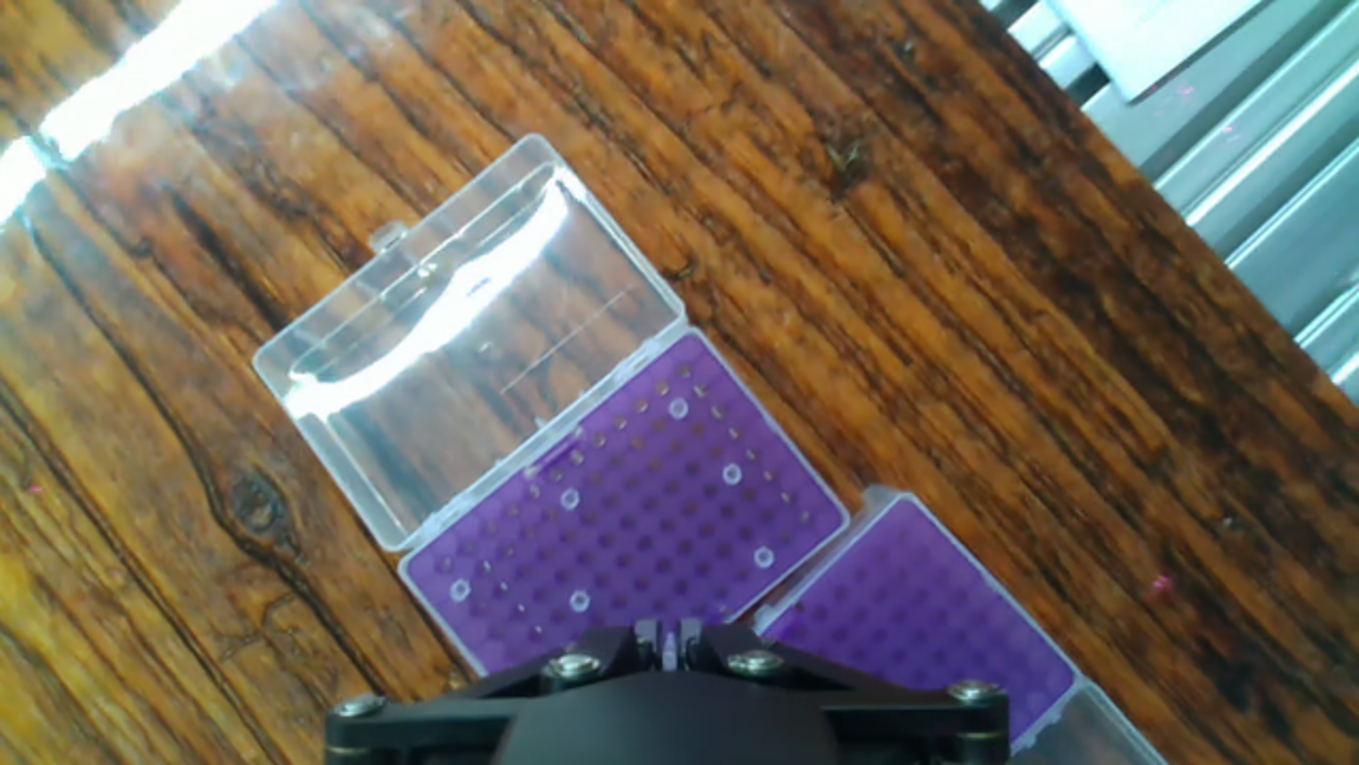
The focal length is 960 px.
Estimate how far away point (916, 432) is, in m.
0.353
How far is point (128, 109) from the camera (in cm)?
35.2
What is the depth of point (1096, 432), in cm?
35.3
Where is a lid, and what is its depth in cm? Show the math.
Position in the image: (440, 360)
Edges: (317, 450), (614, 223)
Apparent span = sqrt((614 - 317)^2 + (450 - 223)^2) = 374 px
True span ≈ 13.2 cm
Depth = focal length * true span / apparent span = 960 * 13.2 / 374 = 33.9 cm
